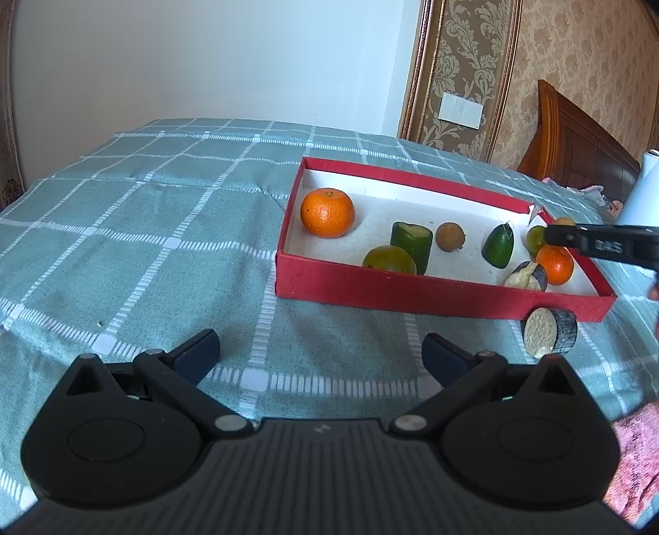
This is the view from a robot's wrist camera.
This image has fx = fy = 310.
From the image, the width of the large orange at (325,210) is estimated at 4.2 cm.
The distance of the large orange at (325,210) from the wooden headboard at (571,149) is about 137.3 cm.
